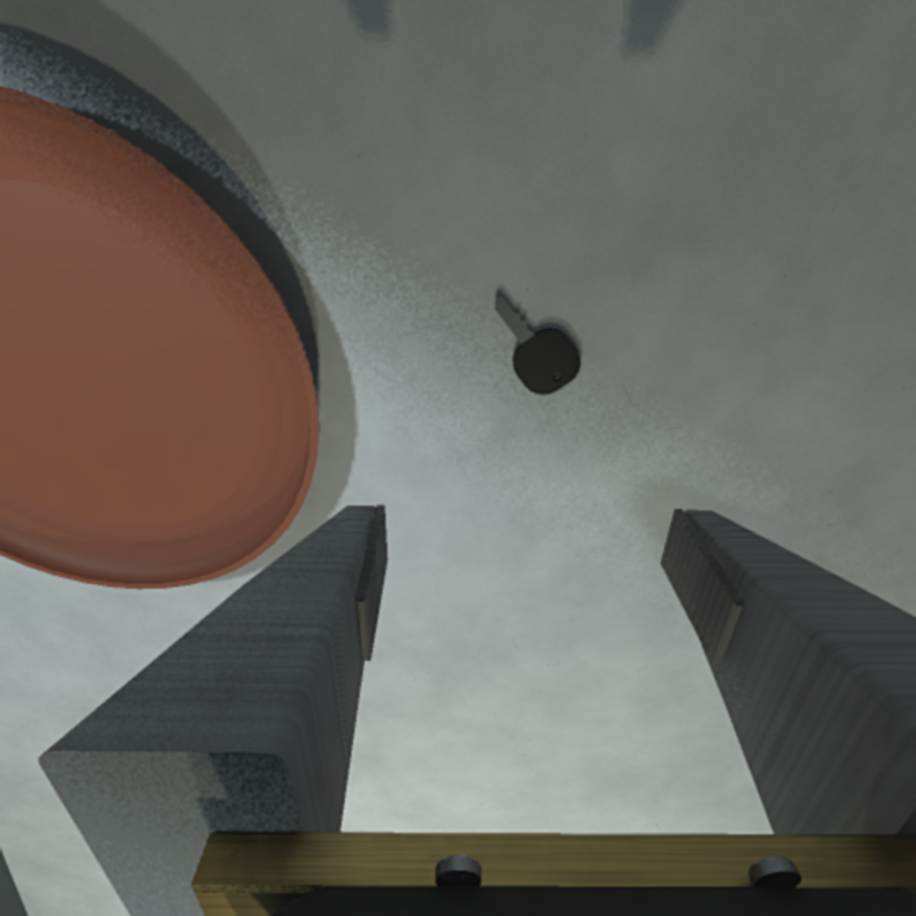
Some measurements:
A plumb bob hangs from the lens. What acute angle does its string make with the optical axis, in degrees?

31°

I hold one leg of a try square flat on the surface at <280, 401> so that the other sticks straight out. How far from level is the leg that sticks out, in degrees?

73°

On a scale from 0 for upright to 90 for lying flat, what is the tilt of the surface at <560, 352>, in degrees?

90°

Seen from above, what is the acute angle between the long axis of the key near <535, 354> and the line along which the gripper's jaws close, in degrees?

50°

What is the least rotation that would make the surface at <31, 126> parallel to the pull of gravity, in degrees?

63°

